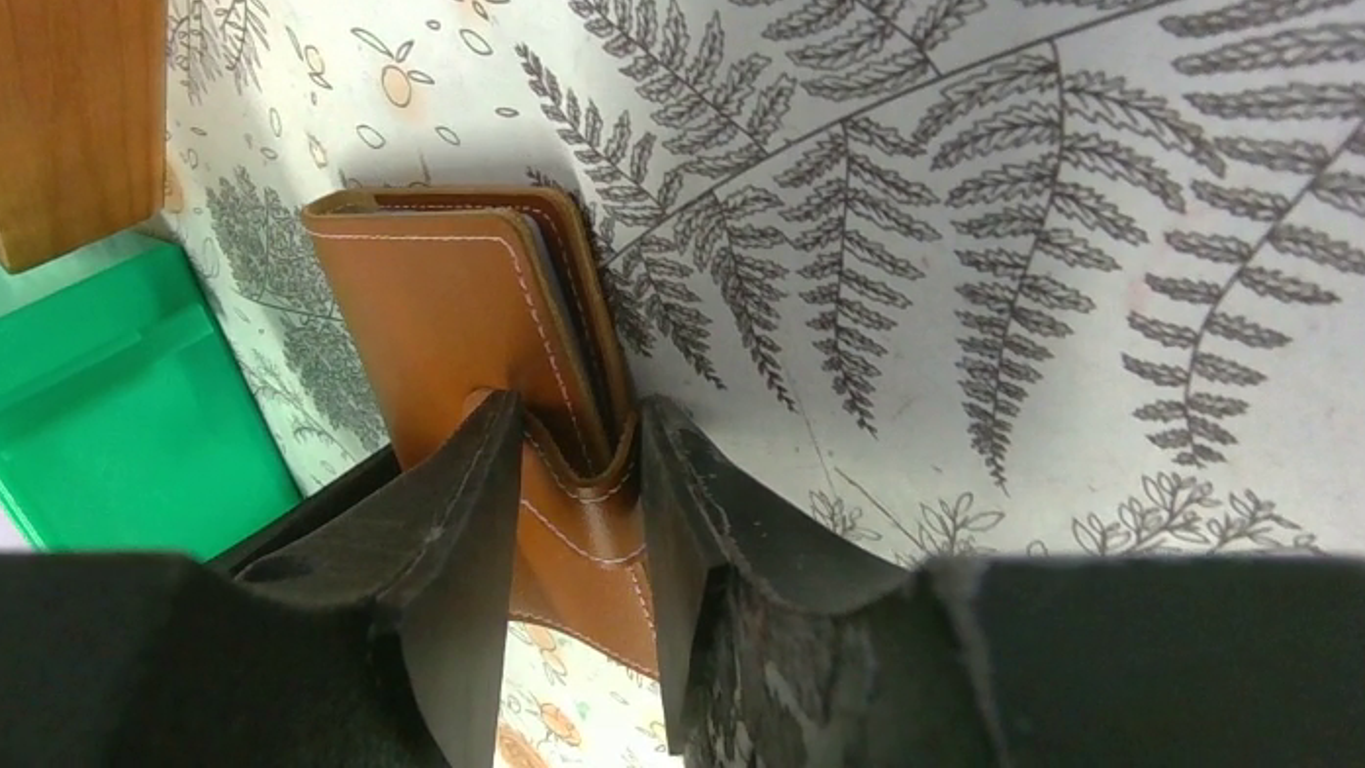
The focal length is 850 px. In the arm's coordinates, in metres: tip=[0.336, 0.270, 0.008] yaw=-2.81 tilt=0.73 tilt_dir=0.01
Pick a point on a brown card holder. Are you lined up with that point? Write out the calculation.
Brown card holder: at (461, 269)
Spot straight below the gripper: (583, 411)
Error right in the image: about -0.026 m
Error up in the image: about 0.020 m
Image right, in the arm's axes = (cos(yaw), sin(yaw)) = (cos(-2.81), sin(-2.81)) = (-0.946, -0.326)
Image up, in the arm's axes = (-sin(yaw), cos(yaw)) = (0.326, -0.946)
Move = error right * image right + error up * image up = -0.026 * (-0.946, -0.326) + 0.020 * (0.326, -0.946) = (0.031, -0.010) m
Goal = tip + move = (0.336, 0.270) + (0.031, -0.010) = (0.367, 0.260) m
Distance to move = sqrt(0.031^2 + (-0.010)^2) = 0.033 m
Lined up (within 0.02 m)? 0.033 >= 0.02, so no
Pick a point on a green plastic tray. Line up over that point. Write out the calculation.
Green plastic tray: at (69, 357)
Spot straight below the gripper: (583, 411)
Error right in the image: about -0.176 m
Error up in the image: about -0.062 m (measured in the arm's xy plane; from this camera angle, the point appears above the landing spot)
Image right, in the arm's axes = (cos(yaw), sin(yaw)) = (cos(-2.81), sin(-2.81)) = (-0.946, -0.326)
Image up, in the arm's axes = (-sin(yaw), cos(yaw)) = (0.326, -0.946)
Move = error right * image right + error up * image up = -0.176 * (-0.946, -0.326) + (-0.062) * (0.326, -0.946) = (0.146, 0.116) m
Goal = tip + move = (0.336, 0.270) + (0.146, 0.116) = (0.482, 0.386) m
Distance to move = sqrt(0.146^2 + 0.116^2) = 0.186 m
Lined up already (within 0.02 m)? 0.186 >= 0.02, so no
